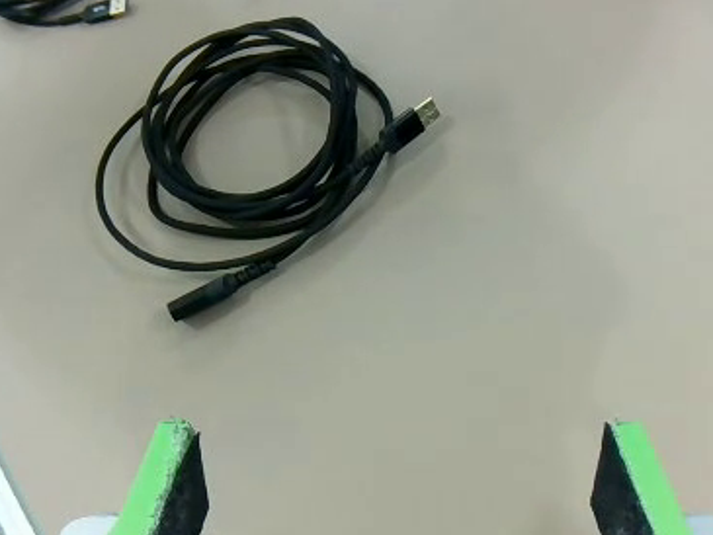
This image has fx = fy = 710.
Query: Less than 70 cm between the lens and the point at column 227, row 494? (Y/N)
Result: Y
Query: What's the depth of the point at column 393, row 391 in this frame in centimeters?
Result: 31.6 cm
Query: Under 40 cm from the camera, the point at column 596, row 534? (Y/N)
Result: Y
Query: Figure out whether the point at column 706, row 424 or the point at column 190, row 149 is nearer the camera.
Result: the point at column 706, row 424
